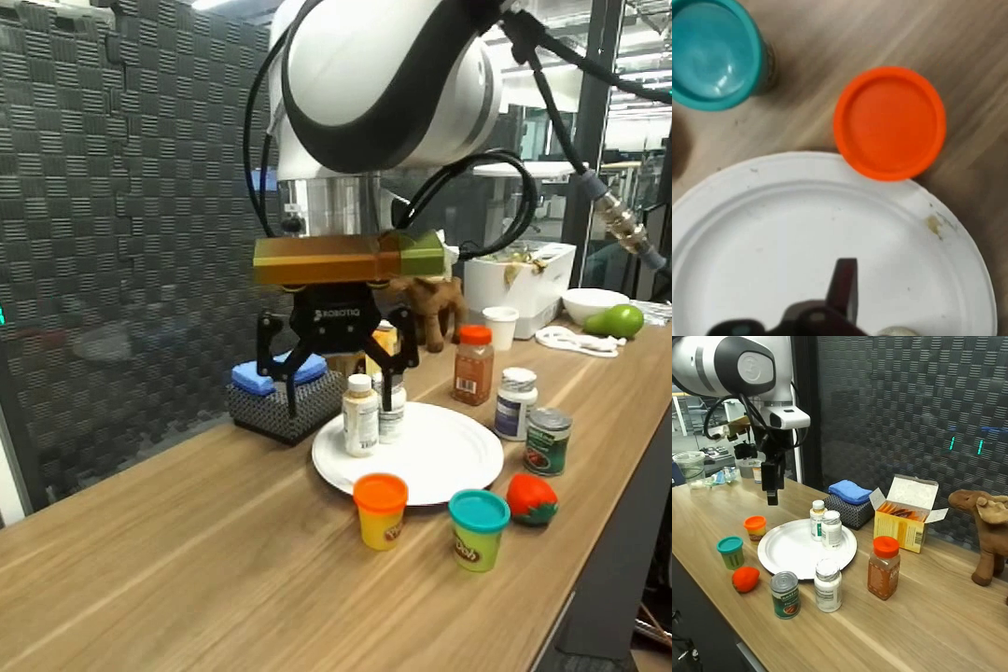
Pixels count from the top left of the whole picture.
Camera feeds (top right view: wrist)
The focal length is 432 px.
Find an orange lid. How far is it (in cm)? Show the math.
Position in the image: (891, 123)
Opposite edges: (890, 66), (890, 181)
Apparent size = 181 - 66 = 115 px
Physical size: about 5.0 cm
Distance from the camera = focal length * physical size / apparent size = 432 * 5.0 / 115 = 18.8 cm
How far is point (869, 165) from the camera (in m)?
0.199
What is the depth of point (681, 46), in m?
0.191
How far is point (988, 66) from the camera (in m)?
0.239
